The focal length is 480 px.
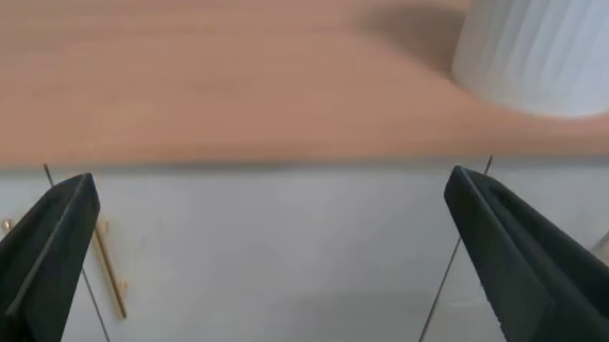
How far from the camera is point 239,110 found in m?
0.41

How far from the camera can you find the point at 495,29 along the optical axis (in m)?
0.43

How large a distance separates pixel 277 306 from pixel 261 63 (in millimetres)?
269

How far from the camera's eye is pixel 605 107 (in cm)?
44.7

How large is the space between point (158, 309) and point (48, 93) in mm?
259

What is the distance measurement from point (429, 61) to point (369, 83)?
9.3 cm

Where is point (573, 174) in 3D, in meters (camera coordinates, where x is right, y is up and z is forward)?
(0.237, -0.005, 0.454)

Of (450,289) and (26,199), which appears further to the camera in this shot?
(450,289)

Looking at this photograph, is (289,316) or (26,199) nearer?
(26,199)

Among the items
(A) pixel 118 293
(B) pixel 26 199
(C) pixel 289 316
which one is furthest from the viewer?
(C) pixel 289 316

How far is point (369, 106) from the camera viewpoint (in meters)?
0.43

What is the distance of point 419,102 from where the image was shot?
446mm

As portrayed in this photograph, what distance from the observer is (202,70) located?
1.572 feet

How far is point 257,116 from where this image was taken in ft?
1.33

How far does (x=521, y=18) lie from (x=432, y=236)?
0.20 m

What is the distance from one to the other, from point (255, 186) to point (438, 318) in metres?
0.31

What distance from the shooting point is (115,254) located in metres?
0.45

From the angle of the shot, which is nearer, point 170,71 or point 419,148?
point 419,148

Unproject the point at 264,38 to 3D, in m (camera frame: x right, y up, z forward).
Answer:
(-0.050, 0.154, 0.561)

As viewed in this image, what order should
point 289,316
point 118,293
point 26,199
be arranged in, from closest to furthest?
point 26,199 < point 118,293 < point 289,316

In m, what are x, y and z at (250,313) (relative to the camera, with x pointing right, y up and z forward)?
(-0.064, -0.166, 0.531)

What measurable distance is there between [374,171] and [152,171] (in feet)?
0.62

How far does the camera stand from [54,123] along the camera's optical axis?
37.6cm
